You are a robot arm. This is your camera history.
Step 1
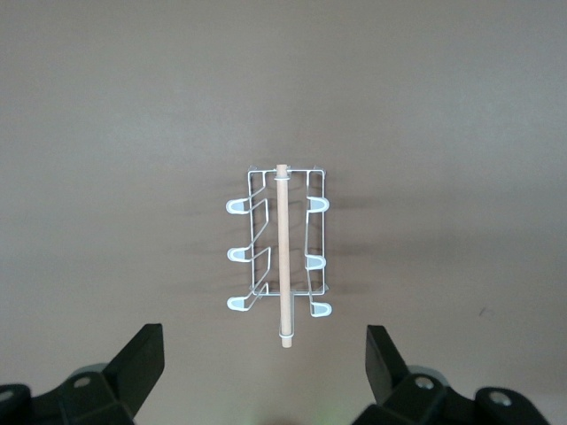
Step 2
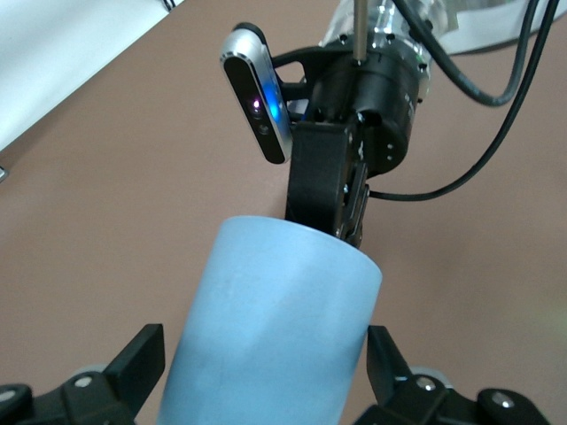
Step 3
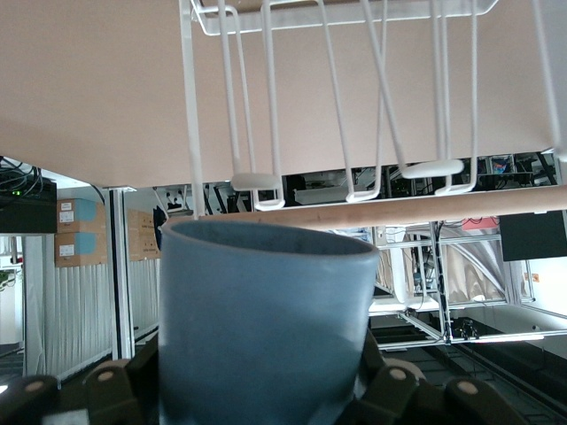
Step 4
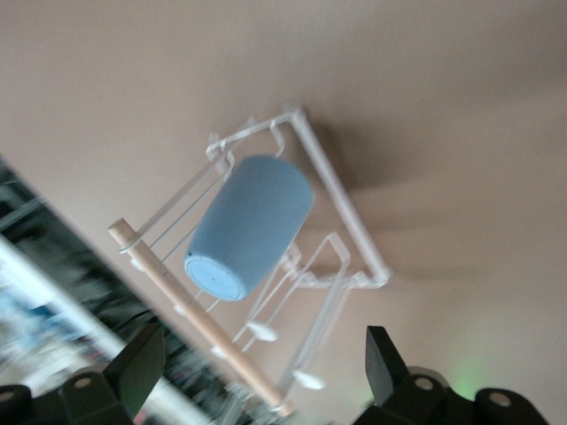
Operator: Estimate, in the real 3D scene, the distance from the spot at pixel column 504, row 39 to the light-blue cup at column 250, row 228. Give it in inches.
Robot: Approximately 8.0 inches.
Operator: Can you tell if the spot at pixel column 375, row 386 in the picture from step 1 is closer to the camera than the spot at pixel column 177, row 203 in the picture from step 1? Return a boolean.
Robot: True
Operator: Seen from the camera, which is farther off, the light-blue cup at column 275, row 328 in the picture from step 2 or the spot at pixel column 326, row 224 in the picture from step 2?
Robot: The spot at pixel column 326, row 224 in the picture from step 2.
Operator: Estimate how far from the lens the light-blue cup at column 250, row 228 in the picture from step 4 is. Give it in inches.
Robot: Approximately 9.3 inches.
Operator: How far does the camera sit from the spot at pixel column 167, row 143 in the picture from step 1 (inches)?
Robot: Approximately 23.9 inches.
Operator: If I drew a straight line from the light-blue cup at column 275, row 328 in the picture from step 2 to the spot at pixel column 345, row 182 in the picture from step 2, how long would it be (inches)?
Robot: Approximately 3.2 inches.
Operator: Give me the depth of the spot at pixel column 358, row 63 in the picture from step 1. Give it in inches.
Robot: Approximately 22.6 inches.
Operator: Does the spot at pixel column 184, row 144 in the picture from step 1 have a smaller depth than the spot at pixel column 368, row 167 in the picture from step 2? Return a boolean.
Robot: False
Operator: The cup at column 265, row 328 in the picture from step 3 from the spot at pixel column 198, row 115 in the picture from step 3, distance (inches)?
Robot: Approximately 16.5 inches.
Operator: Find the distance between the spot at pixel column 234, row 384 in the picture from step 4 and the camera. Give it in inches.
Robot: Approximately 40.2 inches.
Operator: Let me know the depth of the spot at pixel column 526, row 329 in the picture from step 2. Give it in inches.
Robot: Approximately 21.9 inches.
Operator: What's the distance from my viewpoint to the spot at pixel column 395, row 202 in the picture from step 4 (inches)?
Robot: Approximately 13.2 inches.
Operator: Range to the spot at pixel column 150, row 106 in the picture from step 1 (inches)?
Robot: Approximately 23.5 inches.
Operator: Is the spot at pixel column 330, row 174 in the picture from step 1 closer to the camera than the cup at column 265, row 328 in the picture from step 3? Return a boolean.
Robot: False
